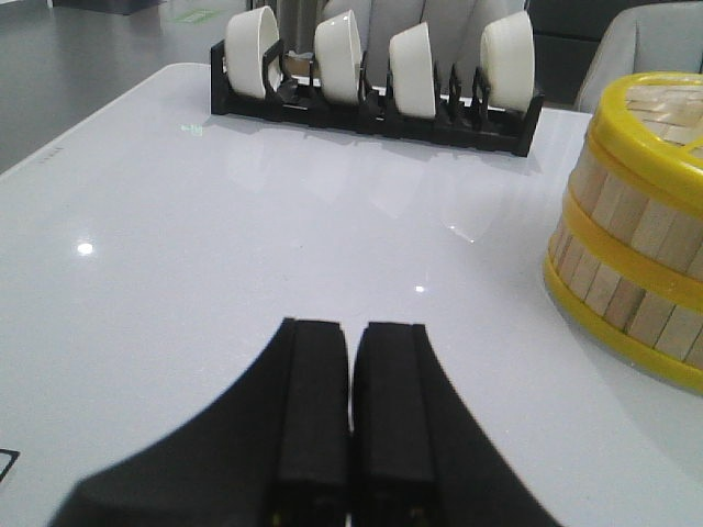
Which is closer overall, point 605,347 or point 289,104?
point 605,347

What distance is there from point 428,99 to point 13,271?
0.47m

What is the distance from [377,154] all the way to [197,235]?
267 mm

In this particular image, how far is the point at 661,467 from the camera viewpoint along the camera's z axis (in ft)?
0.97

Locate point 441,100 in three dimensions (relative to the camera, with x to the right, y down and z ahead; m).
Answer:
(0.122, -0.191, 0.743)

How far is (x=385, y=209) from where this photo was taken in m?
0.52

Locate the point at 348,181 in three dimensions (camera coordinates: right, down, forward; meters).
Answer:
(-0.004, -0.060, 0.563)

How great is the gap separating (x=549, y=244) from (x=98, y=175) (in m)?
0.42

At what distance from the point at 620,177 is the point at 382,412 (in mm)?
312

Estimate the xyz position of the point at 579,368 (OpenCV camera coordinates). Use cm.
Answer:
(14.9, 8.5, 35.6)

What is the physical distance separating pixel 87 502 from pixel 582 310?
381 mm

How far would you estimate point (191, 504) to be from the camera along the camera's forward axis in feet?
0.20

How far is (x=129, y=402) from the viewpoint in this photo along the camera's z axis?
0.29 metres

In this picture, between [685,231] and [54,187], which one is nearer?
[685,231]

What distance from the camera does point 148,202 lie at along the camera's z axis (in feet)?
1.57

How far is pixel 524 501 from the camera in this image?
70 millimetres

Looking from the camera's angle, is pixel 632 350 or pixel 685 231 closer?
pixel 685 231

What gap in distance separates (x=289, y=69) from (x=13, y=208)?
1.446ft

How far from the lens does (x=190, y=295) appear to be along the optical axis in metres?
0.38

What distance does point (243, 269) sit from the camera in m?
0.41

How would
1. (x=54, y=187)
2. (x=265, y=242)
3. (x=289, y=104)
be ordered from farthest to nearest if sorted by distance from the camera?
1. (x=289, y=104)
2. (x=54, y=187)
3. (x=265, y=242)

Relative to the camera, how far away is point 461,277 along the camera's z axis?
0.43 m

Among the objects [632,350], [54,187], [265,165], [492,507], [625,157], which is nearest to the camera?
[492,507]
